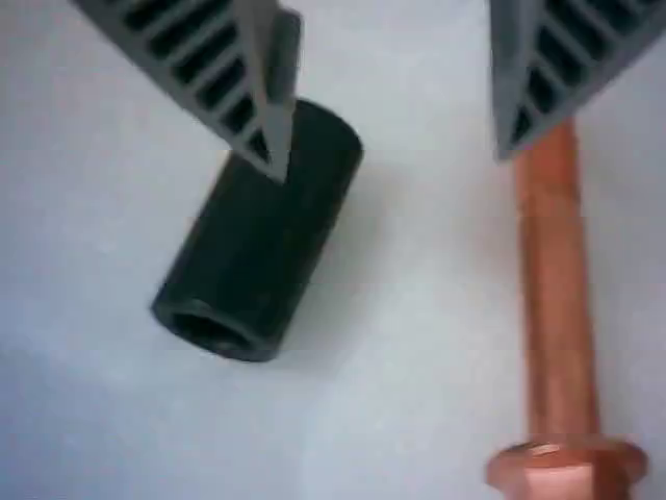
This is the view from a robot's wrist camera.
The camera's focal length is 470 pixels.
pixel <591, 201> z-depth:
6 inches
